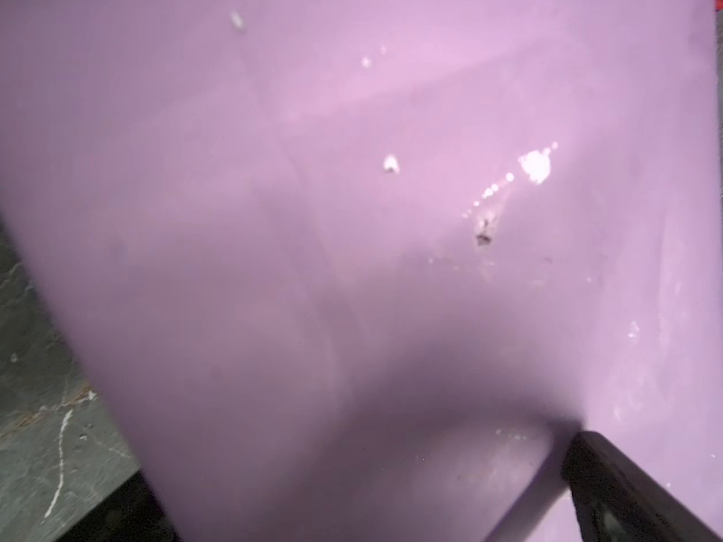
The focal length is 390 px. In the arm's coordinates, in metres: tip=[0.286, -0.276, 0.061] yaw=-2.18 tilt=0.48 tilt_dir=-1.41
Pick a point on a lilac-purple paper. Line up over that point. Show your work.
Lilac-purple paper: at (520, 32)
Going straight down, the gripper lands at: (330, 368)
Gap right in the picture: about 0.007 m
Gap up in the picture: about 0.081 m
Picture right, in the arm's axes = (cos(yaw), sin(yaw)) = (cos(-2.18), sin(-2.18)) = (-0.572, -0.820)
Picture up, in the arm's axes = (-sin(yaw), cos(yaw)) = (0.820, -0.572)
Move = gap right * picture right + gap up * picture up = 0.007 * (-0.572, -0.820) + 0.081 * (0.820, -0.572) = (0.062, -0.052) m
New position = tip + move = (0.286, -0.276) + (0.062, -0.052) = (0.348, -0.328) m
Length of the move = sqrt(0.062^2 + (-0.052)^2) = 0.081 m
Lined up before moving (within 0.02 m)? 0.081 >= 0.02, so no
